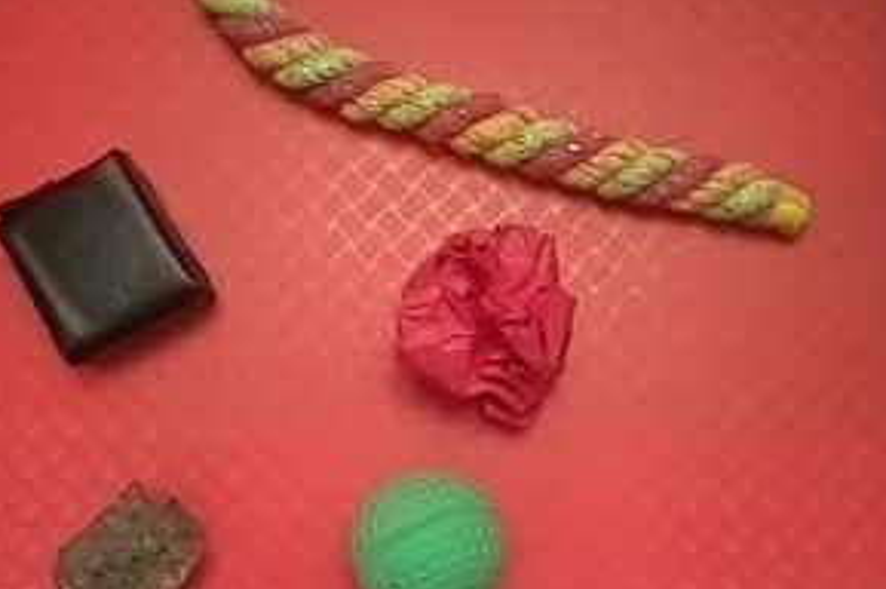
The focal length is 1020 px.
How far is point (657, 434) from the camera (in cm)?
29.2
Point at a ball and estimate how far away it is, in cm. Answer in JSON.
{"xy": [427, 550], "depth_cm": 26.6}
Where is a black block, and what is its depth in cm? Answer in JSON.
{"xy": [102, 253], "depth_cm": 27.4}
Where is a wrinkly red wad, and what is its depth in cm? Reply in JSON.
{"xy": [492, 323], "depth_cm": 26.8}
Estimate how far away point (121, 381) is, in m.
0.293
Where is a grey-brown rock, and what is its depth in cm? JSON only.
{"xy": [127, 550], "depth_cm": 27.5}
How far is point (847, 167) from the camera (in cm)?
29.7
